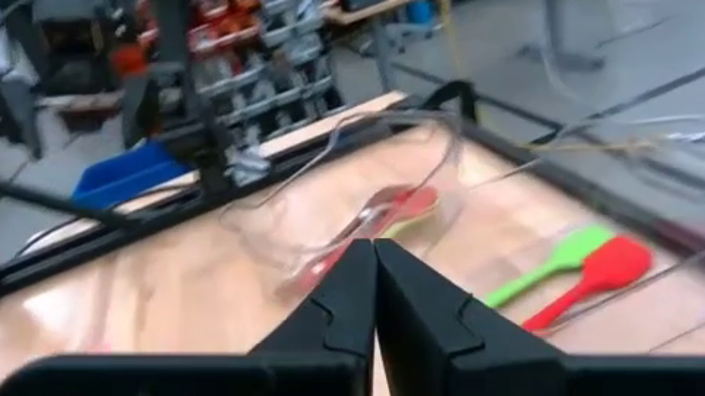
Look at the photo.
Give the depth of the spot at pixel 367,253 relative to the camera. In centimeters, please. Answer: Close to 9.7 cm.
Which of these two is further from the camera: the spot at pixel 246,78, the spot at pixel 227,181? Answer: The spot at pixel 246,78 sits farther back.
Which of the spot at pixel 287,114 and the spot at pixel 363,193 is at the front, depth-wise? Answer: Closer: the spot at pixel 363,193
